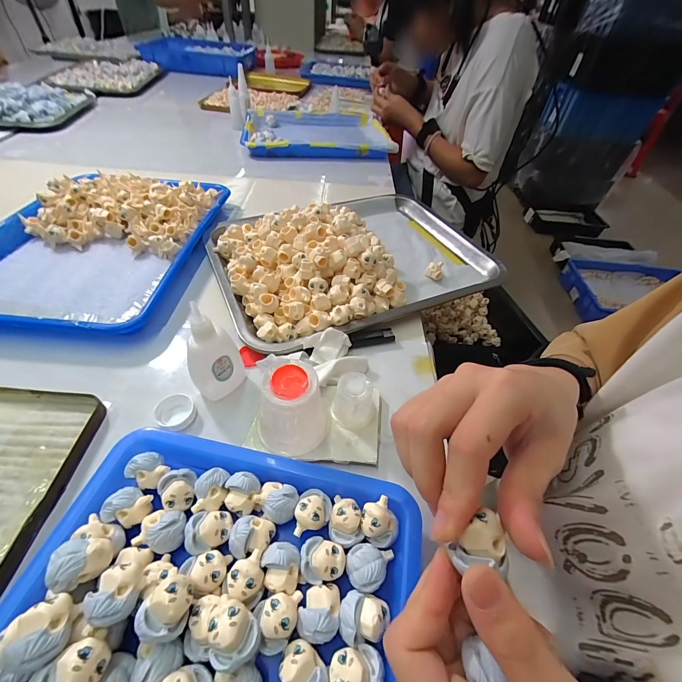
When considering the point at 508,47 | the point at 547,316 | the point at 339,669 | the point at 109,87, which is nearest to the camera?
the point at 339,669

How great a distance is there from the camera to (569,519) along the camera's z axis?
0.196m

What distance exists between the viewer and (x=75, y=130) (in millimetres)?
702

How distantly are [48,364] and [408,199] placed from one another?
528 millimetres

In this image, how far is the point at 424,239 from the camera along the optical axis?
0.493 metres

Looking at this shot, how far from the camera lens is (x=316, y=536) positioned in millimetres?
205

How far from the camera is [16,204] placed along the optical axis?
1.902 ft

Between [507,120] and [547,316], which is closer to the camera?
[507,120]

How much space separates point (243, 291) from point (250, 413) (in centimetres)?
13.9

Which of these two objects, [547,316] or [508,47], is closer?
[508,47]

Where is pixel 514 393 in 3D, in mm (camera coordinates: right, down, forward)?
(80, 25, 148)

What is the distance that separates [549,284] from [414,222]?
1.488 meters

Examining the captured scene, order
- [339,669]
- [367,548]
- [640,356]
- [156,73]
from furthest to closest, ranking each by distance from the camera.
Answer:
1. [156,73]
2. [640,356]
3. [367,548]
4. [339,669]

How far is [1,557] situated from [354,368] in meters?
0.273

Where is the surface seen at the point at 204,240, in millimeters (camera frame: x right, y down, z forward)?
(-180, -132, 419)

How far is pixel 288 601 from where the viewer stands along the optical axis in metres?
0.175

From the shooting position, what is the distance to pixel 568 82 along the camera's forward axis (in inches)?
74.90

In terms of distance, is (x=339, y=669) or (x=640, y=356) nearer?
(x=339, y=669)

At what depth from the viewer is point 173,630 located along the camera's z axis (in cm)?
16.0

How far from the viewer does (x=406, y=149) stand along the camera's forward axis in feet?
3.085

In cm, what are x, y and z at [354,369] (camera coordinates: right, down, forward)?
(1.3, 2.7, 30.8)

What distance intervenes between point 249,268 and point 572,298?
5.779 feet

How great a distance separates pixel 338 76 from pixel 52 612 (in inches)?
55.43
